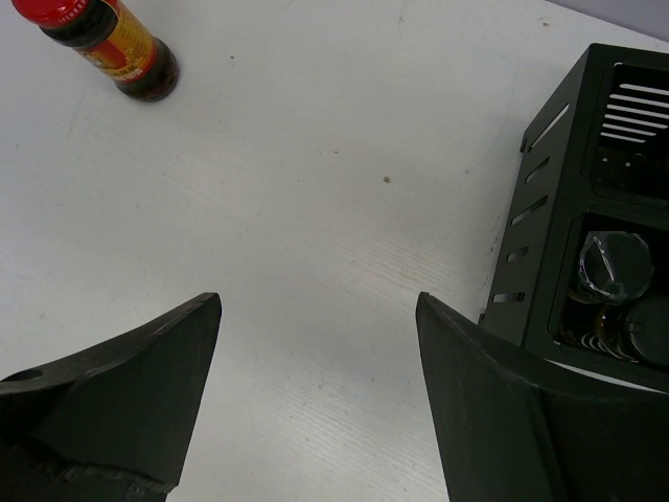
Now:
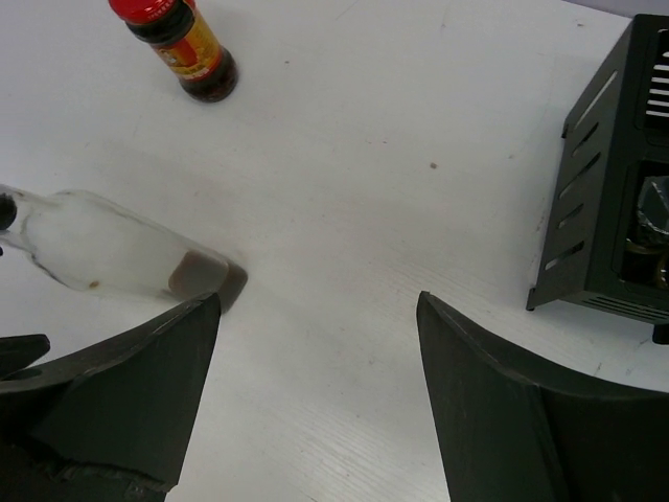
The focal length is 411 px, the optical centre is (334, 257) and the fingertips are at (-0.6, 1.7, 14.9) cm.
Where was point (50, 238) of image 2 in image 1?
out of view
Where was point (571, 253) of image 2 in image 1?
[514, 300]
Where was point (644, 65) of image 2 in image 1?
[597, 101]
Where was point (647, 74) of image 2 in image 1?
[600, 110]
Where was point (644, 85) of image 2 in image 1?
[594, 125]
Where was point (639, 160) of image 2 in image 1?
[583, 212]
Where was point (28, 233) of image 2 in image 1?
out of view
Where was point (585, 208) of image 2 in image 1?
[530, 253]
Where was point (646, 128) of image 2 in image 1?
[593, 174]
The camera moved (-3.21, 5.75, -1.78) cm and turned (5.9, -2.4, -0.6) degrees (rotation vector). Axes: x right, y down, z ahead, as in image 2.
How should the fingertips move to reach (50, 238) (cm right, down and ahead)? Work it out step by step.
In image 1: out of view, so can't triangulate
Estimated depth ≈ 21.1 cm
Right of the camera ≈ -14.8 cm
Down from the camera ≈ -0.9 cm
From the fingertips = (right, down, depth) - fingertips = (-14.8, -0.9, 21.1) - (-0.6, 1.7, 14.9) = (-14.2, -2.6, 6.2) cm
Between the fingers? no
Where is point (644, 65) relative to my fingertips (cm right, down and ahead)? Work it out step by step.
In image 1: (597, 101)
Lens distortion: small
With the camera's turn undone = (597, 101) rotated by (-5.9, 2.4, 0.6) degrees = (614, 147)
Disparity in y = 147 - 65 = 82 px
Pixels from centre = 147 - 257 = -110 px
Depth = (focal length * move down - pixels from centre * move ahead) / disparity = (411 * 5.75 - (-110) * (-1.78)) / 82 = (2363.25 - 195.8) / 82 = 2167.45 / 82 = 26.4 cm
Right of the camera ≈ 20.2 cm
Down from the camera ≈ -12.4 cm
From the fingertips = (right, down, depth) - fingertips = (20.2, -12.4, 26.4) - (-0.6, 1.7, 14.9) = (20.8, -14.1, 11.5) cm
Between the fingers? no
